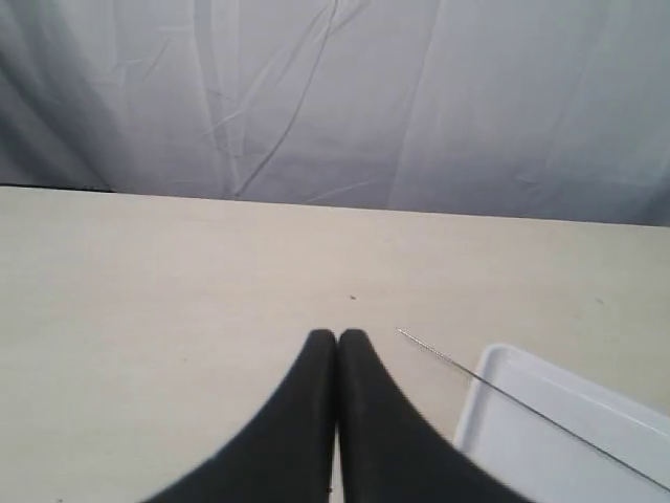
In this picture, how far from the camera is the spot at pixel (205, 421)? Round it.
Answer:
Roughly 15 inches.
What is the distance between the camera and the spot at pixel (233, 65)? Round it.
Answer:
Roughly 28 inches.
Distance between the spot at pixel (450, 323) and the spot at pixel (561, 234) please
Round it.
Answer:
Roughly 13 inches.
Is the spot at pixel (557, 205) at less than 80 inches from the camera?
Answer:
Yes.
I need to know which of the spot at pixel (561, 234) and the spot at pixel (450, 323) is farther from the camera.
Answer:
The spot at pixel (561, 234).
How much farther from the camera is the spot at pixel (469, 44) than the spot at pixel (417, 466)? Round it.
Answer:
Roughly 25 inches.
dist the spot at pixel (469, 44) to the spot at pixel (417, 466)? Round it.
Answer:
Roughly 28 inches.
